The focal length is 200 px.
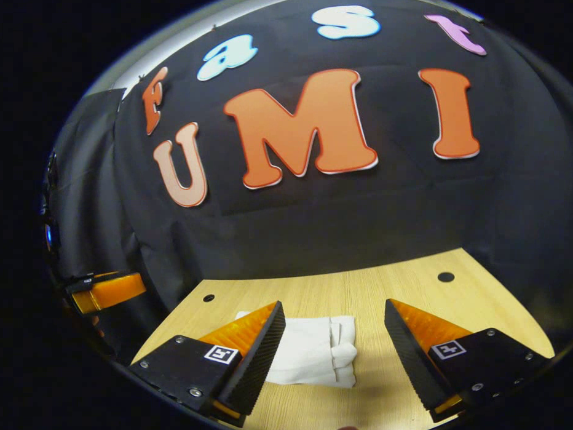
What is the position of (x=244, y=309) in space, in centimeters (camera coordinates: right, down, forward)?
(-14.9, 33.3, 55.0)

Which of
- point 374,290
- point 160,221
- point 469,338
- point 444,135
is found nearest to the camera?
point 469,338

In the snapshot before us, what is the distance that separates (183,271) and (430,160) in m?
1.04

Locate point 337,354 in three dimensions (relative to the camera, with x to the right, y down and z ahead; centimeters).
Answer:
(8.0, 31.1, 28.7)

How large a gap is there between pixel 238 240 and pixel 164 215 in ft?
1.18

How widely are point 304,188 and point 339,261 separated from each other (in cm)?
28.7

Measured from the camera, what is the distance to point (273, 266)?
65.6 cm

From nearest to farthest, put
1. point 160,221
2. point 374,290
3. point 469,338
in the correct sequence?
point 469,338 → point 374,290 → point 160,221

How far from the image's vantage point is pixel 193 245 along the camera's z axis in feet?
2.32

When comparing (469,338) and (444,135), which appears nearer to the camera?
(469,338)

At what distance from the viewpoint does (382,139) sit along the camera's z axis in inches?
15.21

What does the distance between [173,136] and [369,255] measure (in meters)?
0.76

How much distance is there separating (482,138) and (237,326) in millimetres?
675

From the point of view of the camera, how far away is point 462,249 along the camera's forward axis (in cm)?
47.0

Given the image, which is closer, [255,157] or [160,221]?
[255,157]

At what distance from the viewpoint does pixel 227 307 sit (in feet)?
1.89

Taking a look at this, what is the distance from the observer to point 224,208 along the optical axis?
1.927 ft

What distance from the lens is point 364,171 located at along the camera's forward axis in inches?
17.16

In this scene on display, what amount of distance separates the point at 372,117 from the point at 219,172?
428 mm

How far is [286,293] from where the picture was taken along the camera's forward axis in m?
0.58

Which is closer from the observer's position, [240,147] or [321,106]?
[321,106]

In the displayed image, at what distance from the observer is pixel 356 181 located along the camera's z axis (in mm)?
452

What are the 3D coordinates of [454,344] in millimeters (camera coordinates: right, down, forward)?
(75, 73, 47)
